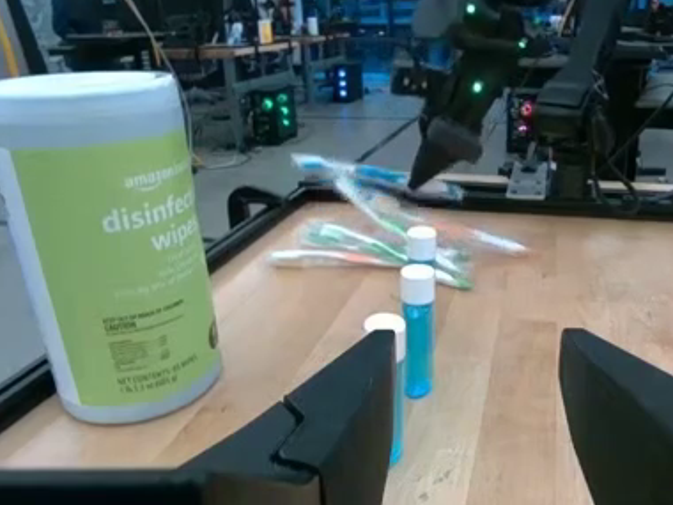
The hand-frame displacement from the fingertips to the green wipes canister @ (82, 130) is 197 millimeters left, 10 millimeters up and 216 millimeters forward.
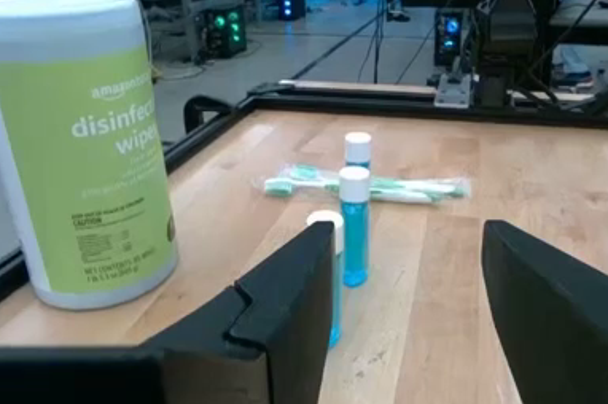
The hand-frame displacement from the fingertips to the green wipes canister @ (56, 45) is 195 millimeters left, 8 millimeters up and 216 millimeters forward.
